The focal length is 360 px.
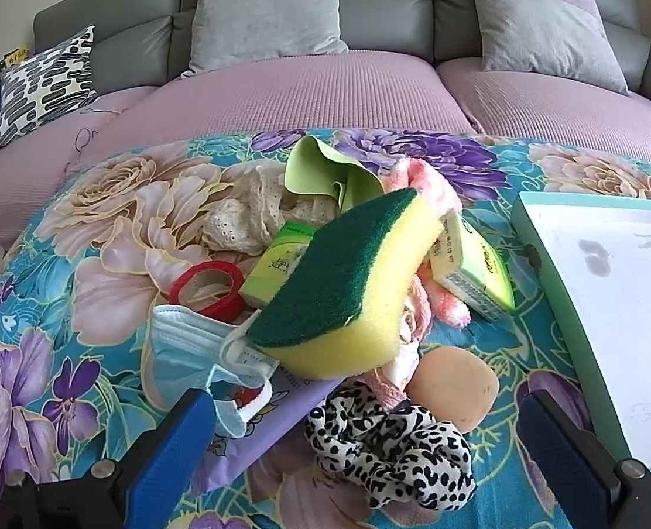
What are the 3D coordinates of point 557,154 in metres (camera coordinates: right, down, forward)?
(0.283, -0.144, 0.365)

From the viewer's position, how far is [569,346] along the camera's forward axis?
18.8cm

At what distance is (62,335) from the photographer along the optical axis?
237 mm

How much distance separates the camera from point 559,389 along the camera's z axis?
17.5cm

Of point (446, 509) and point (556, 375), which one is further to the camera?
point (556, 375)

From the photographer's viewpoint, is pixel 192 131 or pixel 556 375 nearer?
pixel 556 375

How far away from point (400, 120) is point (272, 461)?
1.484 feet

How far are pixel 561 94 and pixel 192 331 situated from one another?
74.1 centimetres

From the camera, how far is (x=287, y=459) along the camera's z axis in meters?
0.168

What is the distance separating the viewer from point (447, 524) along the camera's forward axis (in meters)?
0.134

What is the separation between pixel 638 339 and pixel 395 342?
0.671 ft

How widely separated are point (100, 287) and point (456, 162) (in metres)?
0.365

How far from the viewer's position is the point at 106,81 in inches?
35.93

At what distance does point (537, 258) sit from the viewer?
0.229m

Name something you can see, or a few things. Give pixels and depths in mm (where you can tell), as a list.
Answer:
- pale blue face mask [191, 356]: 167 mm
- round beige powder puff [455, 391]: 169 mm
- leopard-print fabric scrunchie [390, 452]
- floral blue tabletop [74, 262]: 287 mm

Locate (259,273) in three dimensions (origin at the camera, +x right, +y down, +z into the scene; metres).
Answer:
(-0.043, 0.006, 0.235)

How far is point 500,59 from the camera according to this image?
2.107 feet

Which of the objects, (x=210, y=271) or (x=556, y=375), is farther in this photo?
(x=210, y=271)
